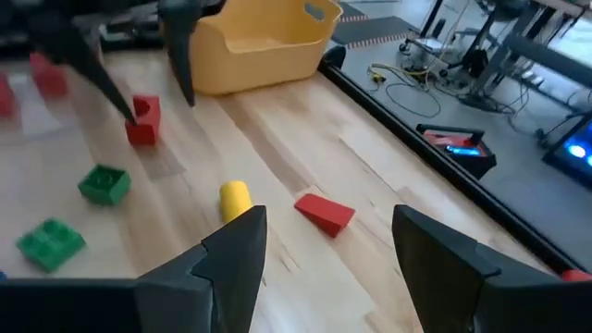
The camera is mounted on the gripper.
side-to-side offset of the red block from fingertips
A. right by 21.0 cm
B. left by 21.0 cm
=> B. left by 21.0 cm
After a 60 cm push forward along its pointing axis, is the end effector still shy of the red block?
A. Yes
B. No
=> B. No
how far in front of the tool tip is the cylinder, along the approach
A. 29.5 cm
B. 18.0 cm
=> B. 18.0 cm
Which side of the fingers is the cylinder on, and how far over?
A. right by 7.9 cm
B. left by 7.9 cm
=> B. left by 7.9 cm
